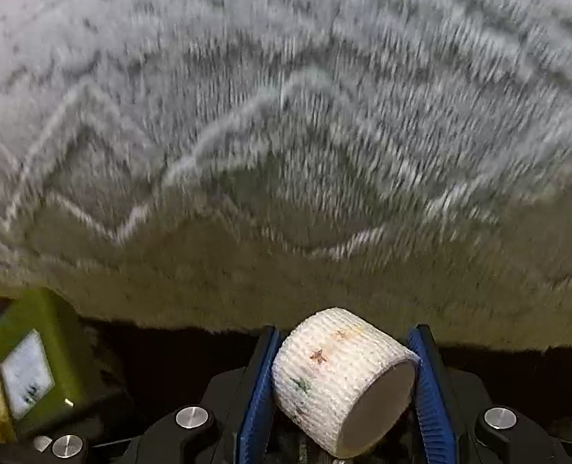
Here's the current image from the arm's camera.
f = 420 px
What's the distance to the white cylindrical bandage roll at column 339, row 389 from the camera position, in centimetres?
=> approximately 9.0 cm
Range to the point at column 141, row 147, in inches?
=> approximately 6.2 in
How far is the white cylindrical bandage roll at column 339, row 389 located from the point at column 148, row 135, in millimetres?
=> approximately 117 mm
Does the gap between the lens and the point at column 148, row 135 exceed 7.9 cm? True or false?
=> true
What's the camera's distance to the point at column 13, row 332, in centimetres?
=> approximately 16.7 cm
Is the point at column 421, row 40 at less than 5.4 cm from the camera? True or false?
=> false
